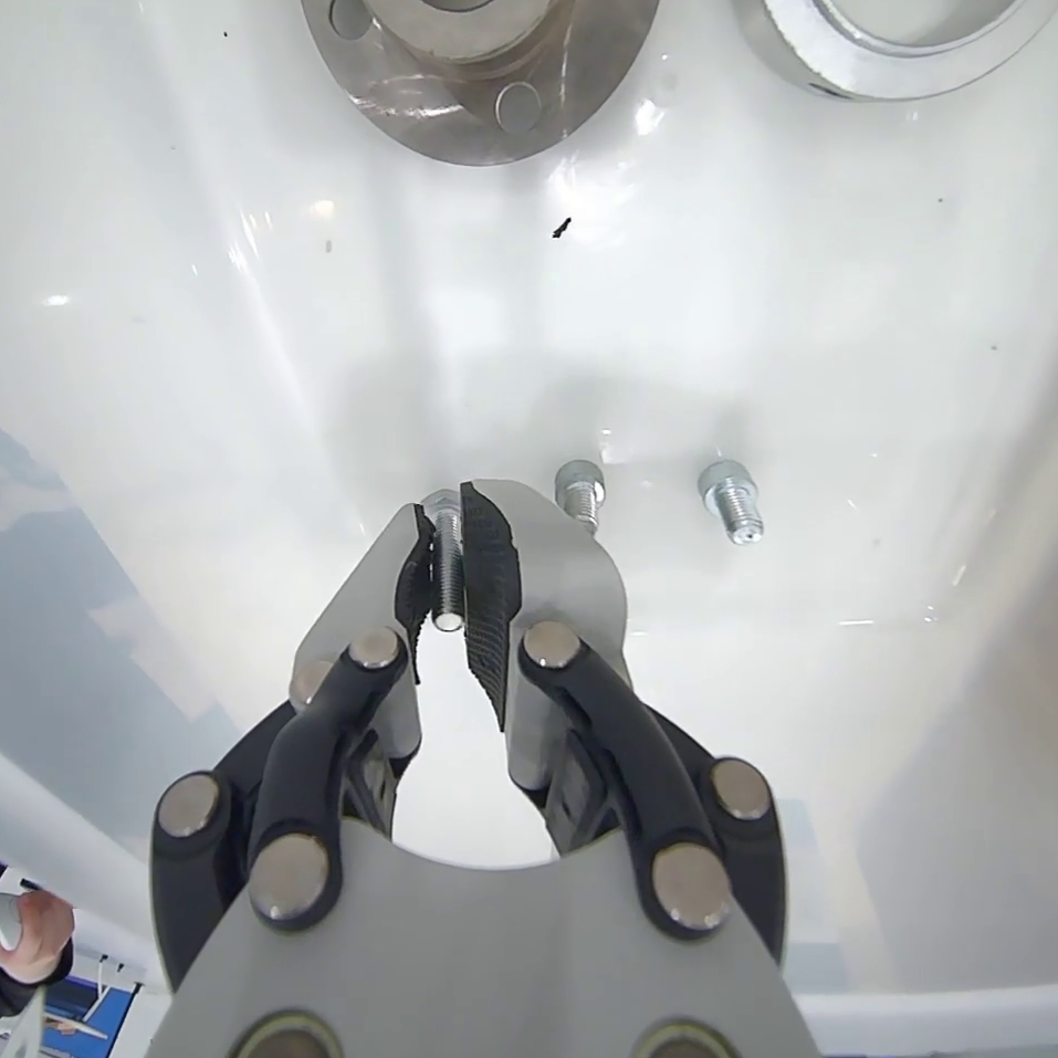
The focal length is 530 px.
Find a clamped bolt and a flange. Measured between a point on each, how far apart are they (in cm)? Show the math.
Clamped bolt: at (446, 578), depth ≈ 12.1 cm
Flange: at (480, 77), depth ≈ 8.0 cm
Offset across the image ≈ 8.3 cm
Depth offset = 12.1 - 8.0 = 4.1 cm
Distance = √(offset across the image² + depth offset²) = √(8.3² + 4.1²) = 9.3 cm
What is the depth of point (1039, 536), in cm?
12.3
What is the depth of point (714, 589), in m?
0.154
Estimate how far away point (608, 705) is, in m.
0.078
